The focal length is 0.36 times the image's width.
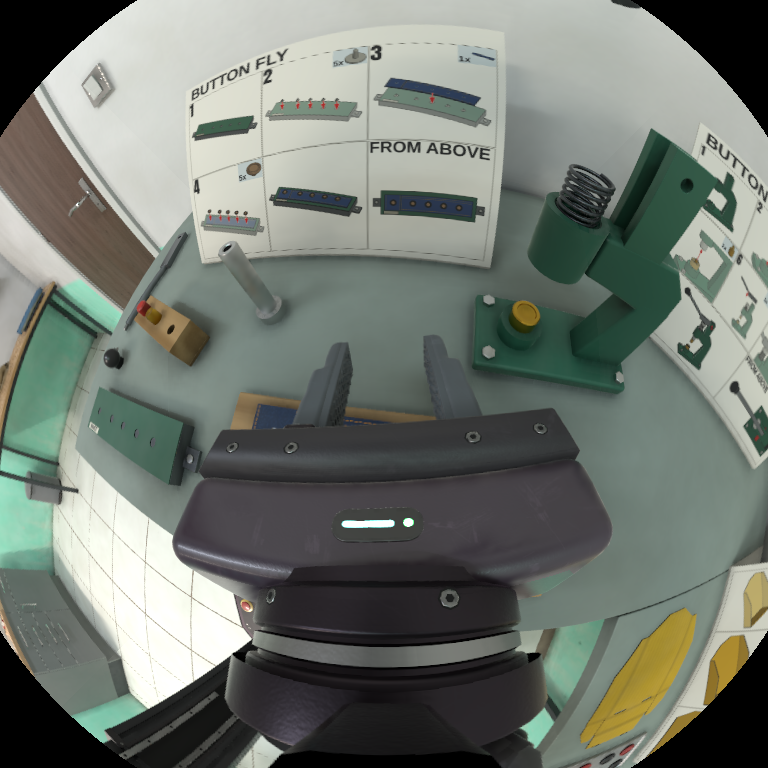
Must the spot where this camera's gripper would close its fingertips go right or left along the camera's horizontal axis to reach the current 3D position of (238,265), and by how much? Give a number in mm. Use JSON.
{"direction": "left", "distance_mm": 129}

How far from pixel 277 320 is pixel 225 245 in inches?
4.10

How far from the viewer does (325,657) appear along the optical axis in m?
0.025

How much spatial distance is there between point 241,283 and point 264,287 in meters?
0.027

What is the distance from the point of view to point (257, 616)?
0.119 feet

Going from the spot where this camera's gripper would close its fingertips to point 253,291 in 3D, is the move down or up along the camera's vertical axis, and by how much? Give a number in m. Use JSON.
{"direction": "up", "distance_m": 0.071}

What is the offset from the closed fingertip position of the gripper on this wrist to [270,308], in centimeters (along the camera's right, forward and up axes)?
(-12.2, 10.4, 6.2)

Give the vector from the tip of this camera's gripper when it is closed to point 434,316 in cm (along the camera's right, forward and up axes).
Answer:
(4.8, 10.3, 4.9)

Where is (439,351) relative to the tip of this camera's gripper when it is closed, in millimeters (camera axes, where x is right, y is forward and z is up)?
(26, -26, -2)

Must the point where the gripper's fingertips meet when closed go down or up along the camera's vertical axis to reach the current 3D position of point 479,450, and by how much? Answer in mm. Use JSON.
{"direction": "down", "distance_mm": 35}

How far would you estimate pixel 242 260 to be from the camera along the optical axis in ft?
0.666

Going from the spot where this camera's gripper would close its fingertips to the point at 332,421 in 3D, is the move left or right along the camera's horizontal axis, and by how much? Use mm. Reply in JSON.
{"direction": "left", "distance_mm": 23}

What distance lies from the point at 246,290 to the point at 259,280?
0.052 feet

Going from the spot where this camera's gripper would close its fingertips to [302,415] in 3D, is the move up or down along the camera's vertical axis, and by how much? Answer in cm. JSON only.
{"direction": "down", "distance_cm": 3.1}

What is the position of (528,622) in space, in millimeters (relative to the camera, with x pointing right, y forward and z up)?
(126, 152, -209)

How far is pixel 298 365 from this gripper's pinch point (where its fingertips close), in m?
0.130

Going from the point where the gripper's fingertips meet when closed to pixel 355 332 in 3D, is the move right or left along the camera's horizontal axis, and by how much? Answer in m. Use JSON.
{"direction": "left", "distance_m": 0.030}

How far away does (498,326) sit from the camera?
230 mm

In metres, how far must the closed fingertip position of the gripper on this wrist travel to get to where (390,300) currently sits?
0.134

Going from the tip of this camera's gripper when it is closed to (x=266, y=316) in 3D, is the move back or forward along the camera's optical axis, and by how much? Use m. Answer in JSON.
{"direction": "forward", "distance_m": 0.108}
